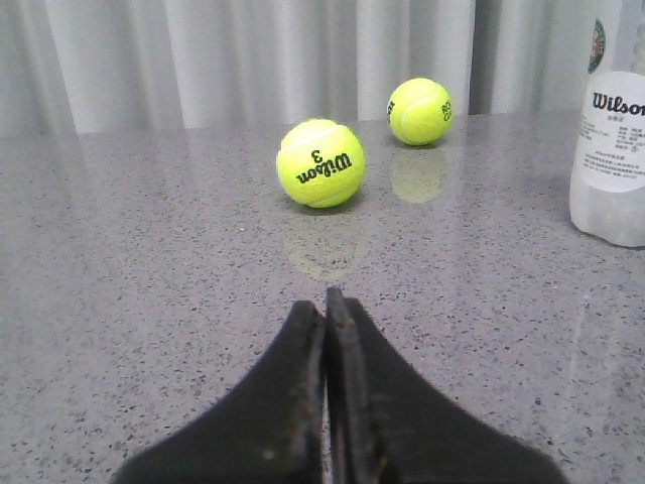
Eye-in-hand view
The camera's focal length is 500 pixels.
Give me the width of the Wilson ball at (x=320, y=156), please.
Roughly 6.4cm
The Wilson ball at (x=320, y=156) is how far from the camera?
Roughly 35.3cm
